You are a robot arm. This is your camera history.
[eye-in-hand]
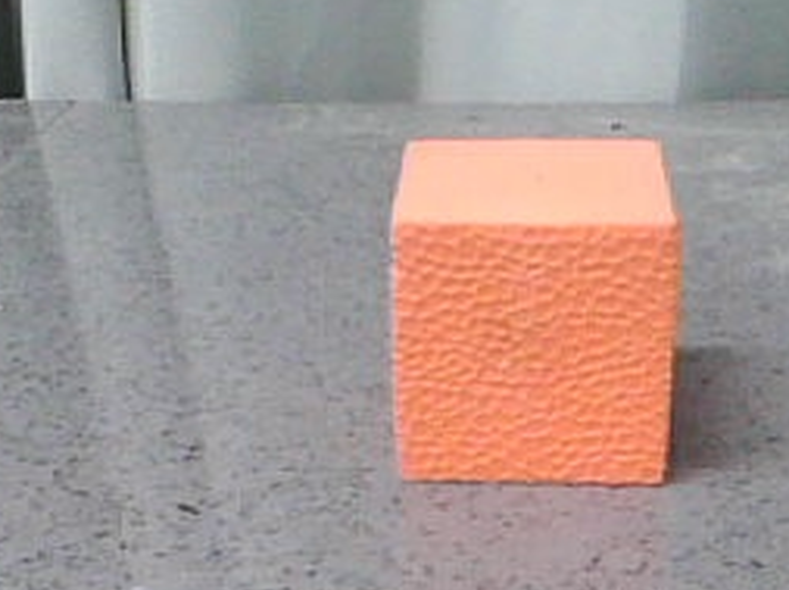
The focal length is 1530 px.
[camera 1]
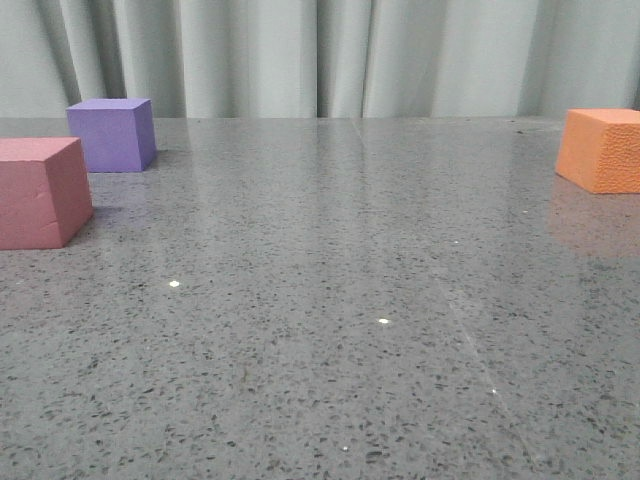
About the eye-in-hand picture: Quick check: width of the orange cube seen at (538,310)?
roughly 0.06 meters
